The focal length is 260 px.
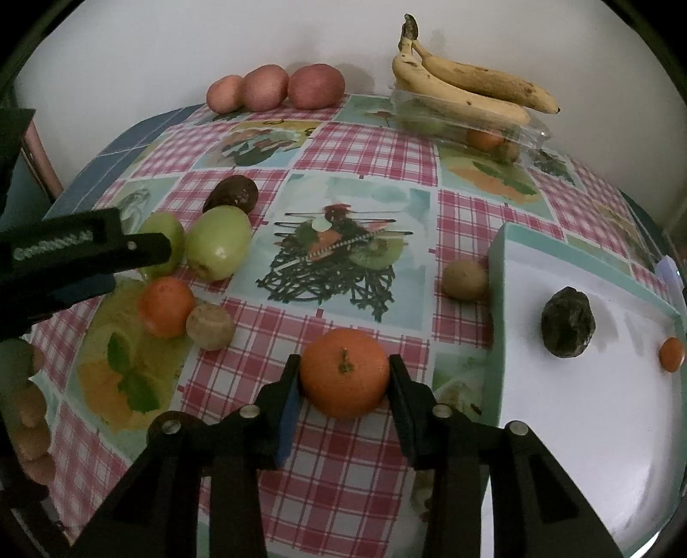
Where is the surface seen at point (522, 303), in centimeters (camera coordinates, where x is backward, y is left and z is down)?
(-14.0, -11.5, 0.5)

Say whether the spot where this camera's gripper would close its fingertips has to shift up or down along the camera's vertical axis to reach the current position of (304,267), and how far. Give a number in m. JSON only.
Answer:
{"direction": "up", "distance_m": 0.054}

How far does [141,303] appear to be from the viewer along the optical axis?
119mm

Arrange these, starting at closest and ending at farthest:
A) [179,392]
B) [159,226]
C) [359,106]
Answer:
[179,392]
[159,226]
[359,106]

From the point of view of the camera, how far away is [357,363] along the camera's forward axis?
3.87 inches

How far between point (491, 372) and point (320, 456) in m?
0.092

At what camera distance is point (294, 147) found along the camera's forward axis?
0.230 m

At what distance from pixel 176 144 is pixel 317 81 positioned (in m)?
0.210

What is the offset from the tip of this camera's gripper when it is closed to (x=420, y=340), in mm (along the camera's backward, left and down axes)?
(-6, -41, -12)

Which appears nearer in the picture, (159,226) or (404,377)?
(404,377)

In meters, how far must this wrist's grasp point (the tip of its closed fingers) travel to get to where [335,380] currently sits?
0.034

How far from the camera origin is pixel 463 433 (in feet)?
0.209

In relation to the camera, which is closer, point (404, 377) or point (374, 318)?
point (404, 377)

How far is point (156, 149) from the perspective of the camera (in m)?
0.274

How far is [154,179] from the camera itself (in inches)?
9.00

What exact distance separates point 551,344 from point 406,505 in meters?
0.115

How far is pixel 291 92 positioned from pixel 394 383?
1.215 feet

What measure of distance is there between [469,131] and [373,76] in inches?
8.20

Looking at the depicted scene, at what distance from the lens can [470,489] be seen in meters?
0.044

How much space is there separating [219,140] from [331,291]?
0.257 meters

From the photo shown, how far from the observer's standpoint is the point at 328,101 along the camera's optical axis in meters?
0.290

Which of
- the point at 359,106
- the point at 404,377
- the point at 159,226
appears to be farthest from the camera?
the point at 359,106

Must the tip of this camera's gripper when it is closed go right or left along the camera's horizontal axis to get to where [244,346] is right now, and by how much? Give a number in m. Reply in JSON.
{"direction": "left", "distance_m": 0.055}

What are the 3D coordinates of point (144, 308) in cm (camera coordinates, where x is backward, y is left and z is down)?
(-11.8, 11.2, 0.8)

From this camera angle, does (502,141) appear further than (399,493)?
Yes

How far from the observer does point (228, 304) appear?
14.9cm

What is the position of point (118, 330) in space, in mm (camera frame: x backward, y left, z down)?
(-138, 161, 26)
